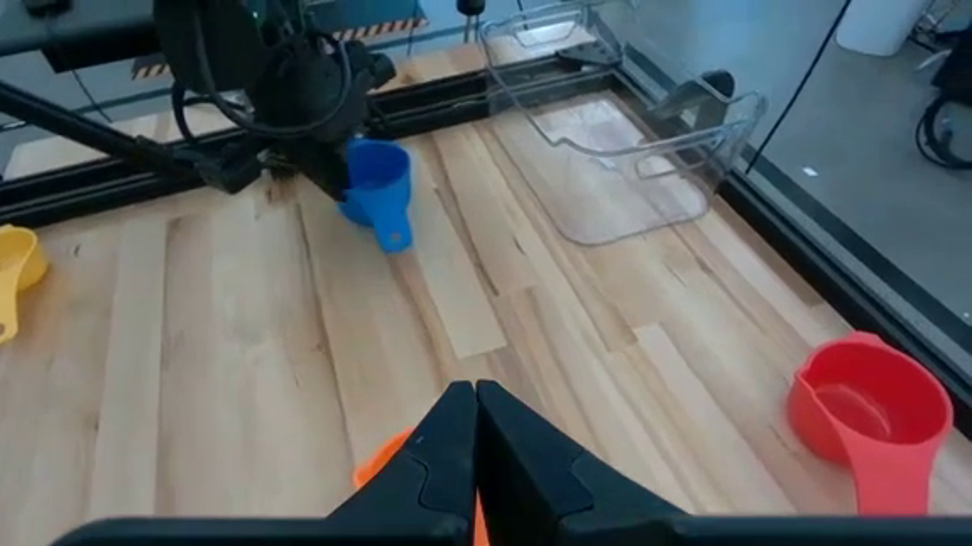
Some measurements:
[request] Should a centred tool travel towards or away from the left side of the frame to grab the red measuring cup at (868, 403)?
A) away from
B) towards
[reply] A
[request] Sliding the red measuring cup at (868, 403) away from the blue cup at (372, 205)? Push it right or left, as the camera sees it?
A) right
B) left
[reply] A
